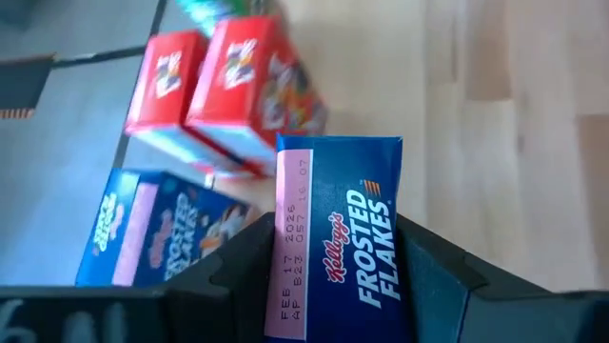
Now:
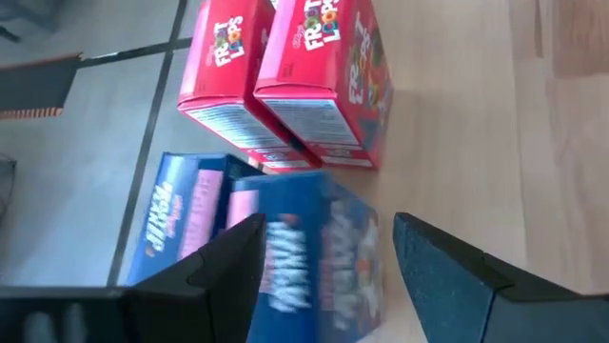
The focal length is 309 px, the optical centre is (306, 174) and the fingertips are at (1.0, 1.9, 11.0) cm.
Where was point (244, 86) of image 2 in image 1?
[179, 113]
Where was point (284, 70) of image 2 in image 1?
[208, 104]
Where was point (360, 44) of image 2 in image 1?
[276, 79]
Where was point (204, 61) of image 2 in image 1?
[148, 90]
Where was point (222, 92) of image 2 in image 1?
[162, 118]
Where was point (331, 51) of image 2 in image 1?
[247, 88]
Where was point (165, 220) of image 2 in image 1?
[109, 225]
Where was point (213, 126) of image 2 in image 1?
[158, 143]
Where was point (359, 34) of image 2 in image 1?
[273, 73]
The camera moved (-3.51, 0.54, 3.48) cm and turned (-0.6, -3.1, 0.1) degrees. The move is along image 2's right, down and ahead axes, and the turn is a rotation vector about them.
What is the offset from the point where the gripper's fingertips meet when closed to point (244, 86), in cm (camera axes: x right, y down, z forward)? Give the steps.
Match in image 1: (179, 113)
Lens distortion: small
Without the rotation = (179, 113) rotated by (0.6, 3.1, -0.1) degrees = (198, 111)
Parallax in x = 198 - 244 = -46 px
Pixels from centre = 198 - 306 = -108 px
Depth = (focal length * move right - pixels from centre * move ahead) / parallax = (309 * (-3.51) - (-108) * 3.48) / (-46) = (-1084.59 - (-375.84)) / (-46) = -708.75 / (-46) = 15.4 cm
Right of the camera = (x - centre x) * depth / focal length = (244 - 306) * 15.4 / 309 = -3.1 cm
Down from the camera = (y - centre y) * depth / focal length = (86 - 174) * 15.4 / 309 = -4.4 cm
From the fingertips = (right, down, depth) - fingertips = (-3.1, -4.4, 15.4) - (1.0, 1.9, 11.0) = (-4.1, -6.3, 4.4) cm
Is that point where the fingertips would close? no
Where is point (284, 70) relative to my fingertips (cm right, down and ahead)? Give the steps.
Match in image 1: (208, 104)
Lens distortion: small
Without the rotation = (208, 104) rotated by (0.6, 3.1, -0.1) degrees = (226, 102)
Parallax in x = 226 - 284 = -58 px
Pixels from centre = 226 - 306 = -80 px
Depth = (focal length * move right - pixels from centre * move ahead) / parallax = (309 * (-3.51) - (-80) * 3.48) / (-58) = (-1084.59 - (-278.4)) / (-58) = -806.19 / (-58) = 13.9 cm
Right of the camera = (x - centre x) * depth / focal length = (284 - 306) * 13.9 / 309 = -1.0 cm
Down from the camera = (y - centre y) * depth / focal length = (70 - 174) * 13.9 / 309 = -4.7 cm
From the fingertips = (right, down, depth) - fingertips = (-1.0, -4.7, 13.9) - (1.0, 1.9, 11.0) = (-2.0, -6.6, 2.9) cm
Is that point where the fingertips would close? no
